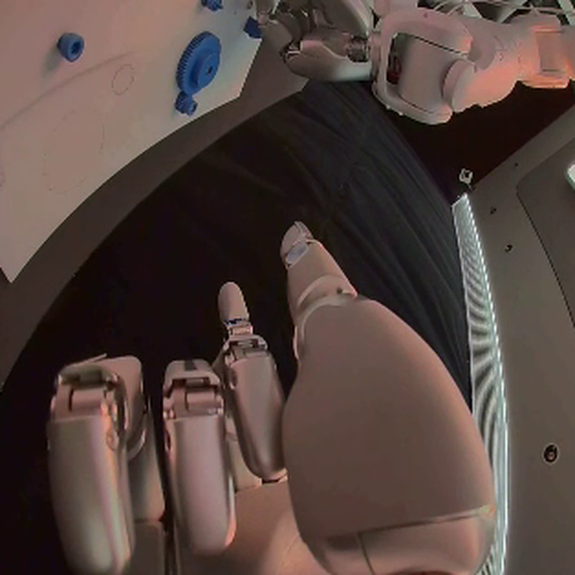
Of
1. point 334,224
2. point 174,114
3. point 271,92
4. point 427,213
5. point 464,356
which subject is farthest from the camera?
point 427,213

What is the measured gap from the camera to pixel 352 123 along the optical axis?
1.680 metres

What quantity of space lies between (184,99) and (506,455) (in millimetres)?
1762

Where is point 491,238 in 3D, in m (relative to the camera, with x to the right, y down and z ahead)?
(1.910, -0.446, 1.858)

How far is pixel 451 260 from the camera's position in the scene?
187.2 centimetres

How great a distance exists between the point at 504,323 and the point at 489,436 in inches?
28.15

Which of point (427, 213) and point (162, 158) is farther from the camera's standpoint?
point (427, 213)

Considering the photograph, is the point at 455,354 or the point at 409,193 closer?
the point at 455,354

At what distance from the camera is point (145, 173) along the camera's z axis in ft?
1.003

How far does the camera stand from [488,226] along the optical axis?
1.980 m

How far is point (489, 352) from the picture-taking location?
1.345 metres

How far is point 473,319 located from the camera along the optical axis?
1.596 meters

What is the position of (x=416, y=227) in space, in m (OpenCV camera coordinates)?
(0.921, -0.369, 1.633)

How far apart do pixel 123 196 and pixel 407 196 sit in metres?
1.908

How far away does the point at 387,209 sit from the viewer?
57.20 inches

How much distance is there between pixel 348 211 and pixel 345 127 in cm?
70.9

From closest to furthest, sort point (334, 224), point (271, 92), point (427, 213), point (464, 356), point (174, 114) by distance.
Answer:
point (174, 114)
point (271, 92)
point (334, 224)
point (464, 356)
point (427, 213)

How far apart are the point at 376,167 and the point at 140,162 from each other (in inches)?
64.57

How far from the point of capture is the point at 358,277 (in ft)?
3.409

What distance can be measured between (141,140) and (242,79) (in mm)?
211

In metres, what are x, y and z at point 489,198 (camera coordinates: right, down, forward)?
(2.177, -0.873, 2.125)

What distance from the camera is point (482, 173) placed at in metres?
2.359
